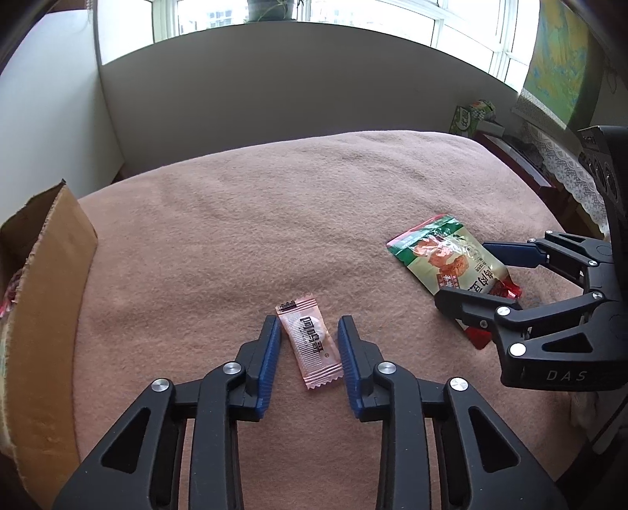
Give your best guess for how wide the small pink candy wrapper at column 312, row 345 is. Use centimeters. roughly 2.0 centimeters
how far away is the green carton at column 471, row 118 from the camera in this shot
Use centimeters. Roughly 59.0 centimeters.
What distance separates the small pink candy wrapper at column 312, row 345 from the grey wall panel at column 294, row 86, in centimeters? Looks like 64.2 centimeters.
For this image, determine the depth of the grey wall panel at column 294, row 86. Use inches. About 20.3 inches from the camera.
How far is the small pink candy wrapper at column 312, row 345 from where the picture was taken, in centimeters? That's 11.8 centimeters.
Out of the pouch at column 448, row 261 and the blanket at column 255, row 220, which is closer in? The closer one is the pouch.
